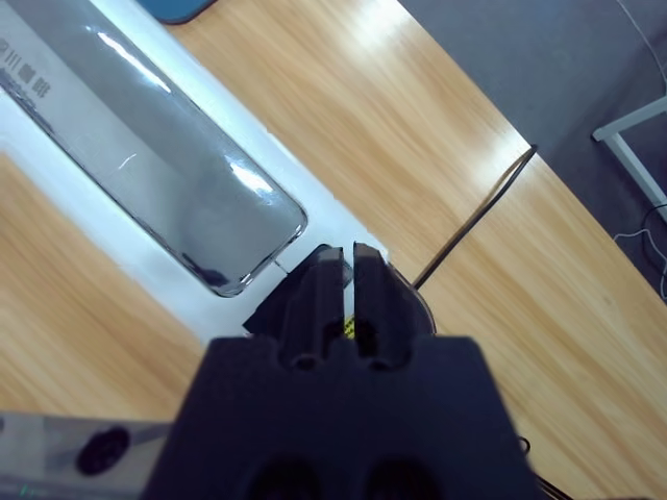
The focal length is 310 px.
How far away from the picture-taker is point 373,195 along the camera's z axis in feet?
1.211

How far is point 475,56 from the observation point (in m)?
1.311

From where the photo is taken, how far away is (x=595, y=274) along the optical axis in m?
0.423

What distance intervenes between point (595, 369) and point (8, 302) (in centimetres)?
68.2

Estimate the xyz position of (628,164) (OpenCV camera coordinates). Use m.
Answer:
(1.289, -0.455, 1.360)

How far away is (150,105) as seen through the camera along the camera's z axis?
125mm

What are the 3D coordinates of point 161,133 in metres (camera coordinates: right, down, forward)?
(-0.073, -0.053, 0.124)

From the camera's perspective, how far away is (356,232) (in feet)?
0.470

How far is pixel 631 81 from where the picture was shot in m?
1.487

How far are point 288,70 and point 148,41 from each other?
266mm

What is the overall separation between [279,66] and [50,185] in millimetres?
313

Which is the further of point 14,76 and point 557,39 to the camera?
point 557,39

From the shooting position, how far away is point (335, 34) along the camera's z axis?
37.6 centimetres

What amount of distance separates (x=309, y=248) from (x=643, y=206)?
1947mm

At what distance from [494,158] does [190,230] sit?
1.325 feet

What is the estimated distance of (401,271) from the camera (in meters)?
0.368

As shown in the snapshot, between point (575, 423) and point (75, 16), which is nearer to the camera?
point (75, 16)

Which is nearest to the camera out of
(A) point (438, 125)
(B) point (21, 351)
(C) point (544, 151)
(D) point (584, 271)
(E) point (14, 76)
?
(E) point (14, 76)

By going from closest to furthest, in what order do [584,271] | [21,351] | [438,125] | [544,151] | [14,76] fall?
[14,76]
[21,351]
[438,125]
[584,271]
[544,151]

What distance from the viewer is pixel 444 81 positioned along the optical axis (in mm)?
400

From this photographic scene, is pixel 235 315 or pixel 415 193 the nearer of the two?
pixel 235 315

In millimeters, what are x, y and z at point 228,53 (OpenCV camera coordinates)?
(-129, -240, 349)

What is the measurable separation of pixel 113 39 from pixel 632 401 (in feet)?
2.127
